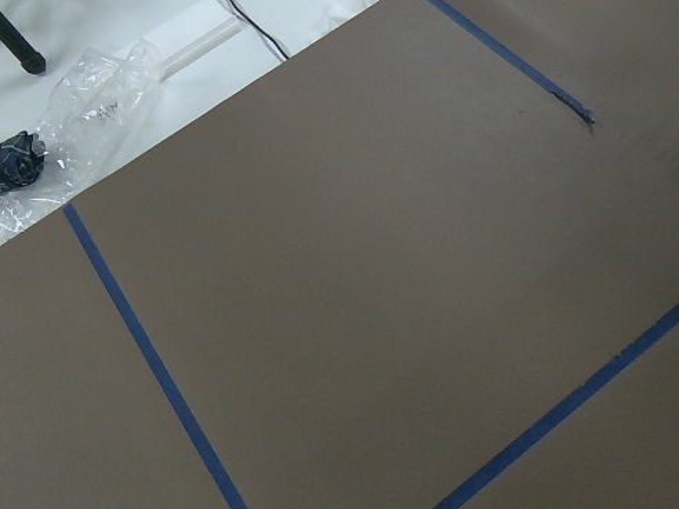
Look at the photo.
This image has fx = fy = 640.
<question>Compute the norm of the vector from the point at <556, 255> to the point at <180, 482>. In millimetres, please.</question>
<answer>Estimated: 320 mm.</answer>
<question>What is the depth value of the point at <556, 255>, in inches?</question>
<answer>Around 19.1 in.</answer>
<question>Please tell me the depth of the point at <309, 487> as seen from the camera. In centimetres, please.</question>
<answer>Depth: 44.0 cm.</answer>
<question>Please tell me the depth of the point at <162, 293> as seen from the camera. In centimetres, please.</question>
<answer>Looks like 52.6 cm.</answer>
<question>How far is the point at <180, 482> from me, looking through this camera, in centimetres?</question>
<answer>Estimated at 45.6 cm.</answer>
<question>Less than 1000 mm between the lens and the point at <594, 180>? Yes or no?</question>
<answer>Yes</answer>
